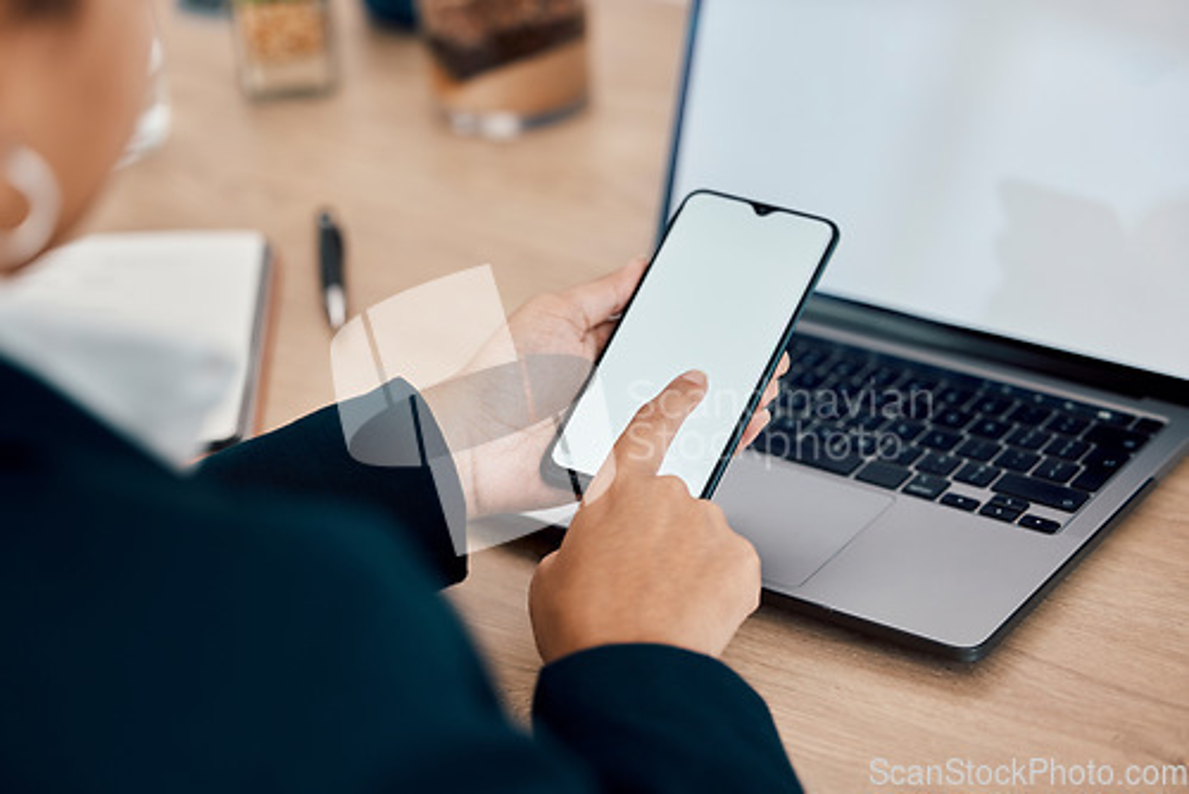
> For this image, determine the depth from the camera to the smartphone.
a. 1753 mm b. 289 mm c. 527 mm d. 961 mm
d
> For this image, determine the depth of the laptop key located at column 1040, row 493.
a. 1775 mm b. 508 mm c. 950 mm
c
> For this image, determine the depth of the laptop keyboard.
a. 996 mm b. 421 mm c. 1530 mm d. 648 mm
a
